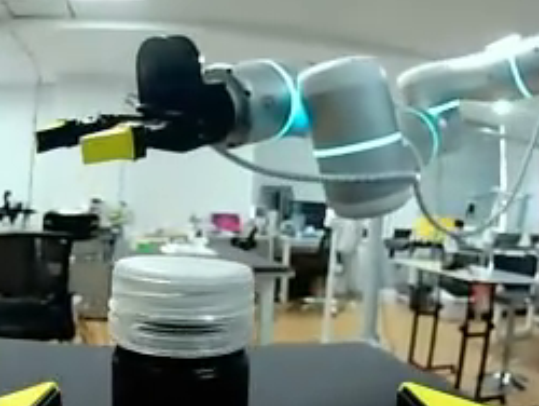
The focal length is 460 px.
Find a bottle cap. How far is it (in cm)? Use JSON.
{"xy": [177, 307], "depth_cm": 10.1}
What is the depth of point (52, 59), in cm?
342.1
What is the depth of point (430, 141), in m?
0.578
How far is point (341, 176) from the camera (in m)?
0.443
